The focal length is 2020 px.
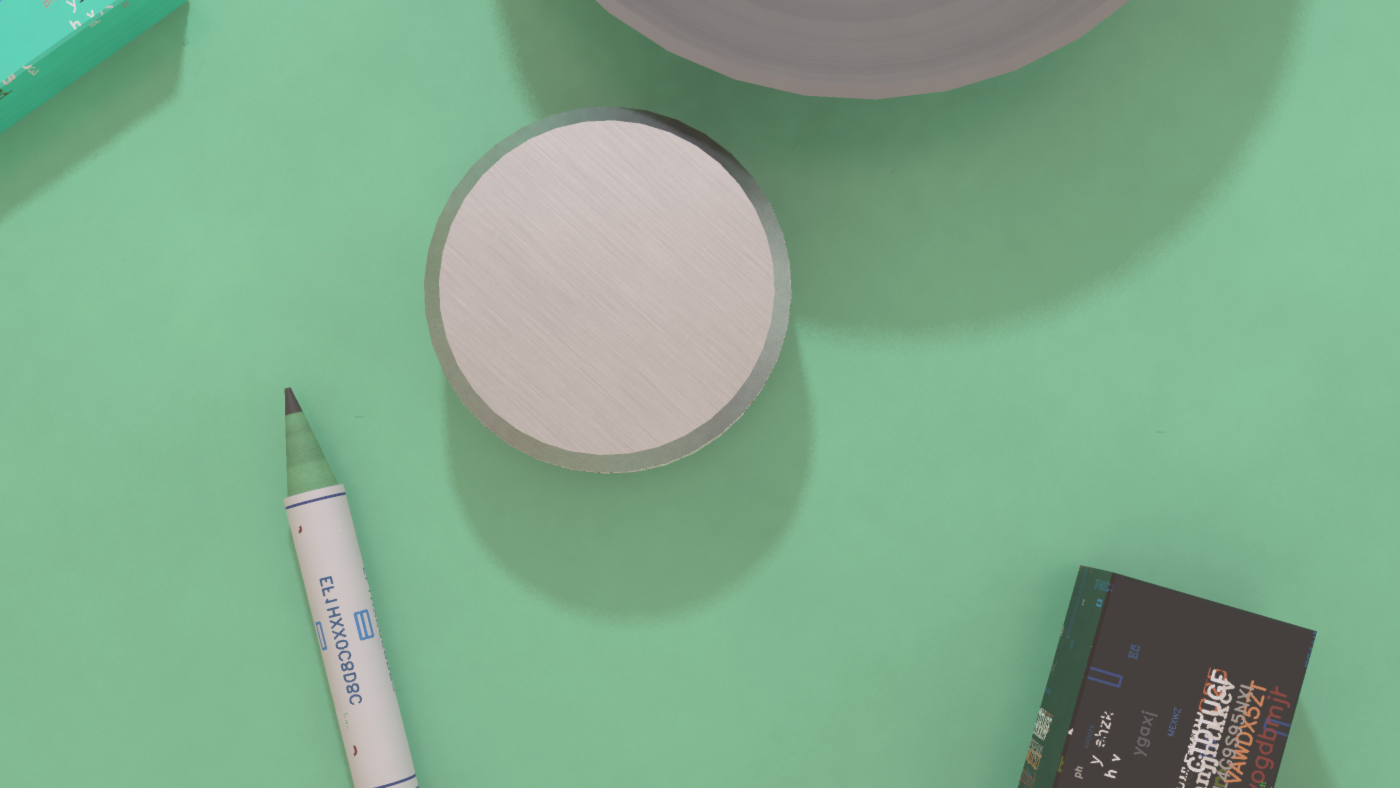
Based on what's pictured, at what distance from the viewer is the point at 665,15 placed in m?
0.47

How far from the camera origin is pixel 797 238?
49.9cm

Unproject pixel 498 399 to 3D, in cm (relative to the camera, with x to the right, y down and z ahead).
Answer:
(-4.6, 0.1, 46.2)

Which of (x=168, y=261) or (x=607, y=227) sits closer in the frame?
(x=607, y=227)

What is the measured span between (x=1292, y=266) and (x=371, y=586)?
0.24 metres

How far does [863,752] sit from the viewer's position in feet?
1.62

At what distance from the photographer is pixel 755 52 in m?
0.47

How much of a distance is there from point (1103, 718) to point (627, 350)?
13.6 centimetres

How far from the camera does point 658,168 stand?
464 millimetres

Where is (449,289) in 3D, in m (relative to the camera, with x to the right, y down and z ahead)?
(-0.057, -0.024, 0.463)

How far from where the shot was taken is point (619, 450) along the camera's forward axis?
46.1 centimetres

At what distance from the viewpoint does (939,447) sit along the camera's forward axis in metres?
0.50

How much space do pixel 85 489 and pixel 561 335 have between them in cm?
12.9

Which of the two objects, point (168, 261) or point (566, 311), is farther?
point (168, 261)

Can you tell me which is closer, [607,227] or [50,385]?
[607,227]

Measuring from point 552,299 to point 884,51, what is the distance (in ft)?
0.32

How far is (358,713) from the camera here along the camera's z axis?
0.48 meters

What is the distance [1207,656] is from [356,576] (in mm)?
199

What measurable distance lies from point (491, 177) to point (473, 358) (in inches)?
1.65

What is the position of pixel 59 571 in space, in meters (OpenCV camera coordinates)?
(-0.157, 0.043, 0.495)

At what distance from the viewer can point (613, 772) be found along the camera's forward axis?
0.49 meters
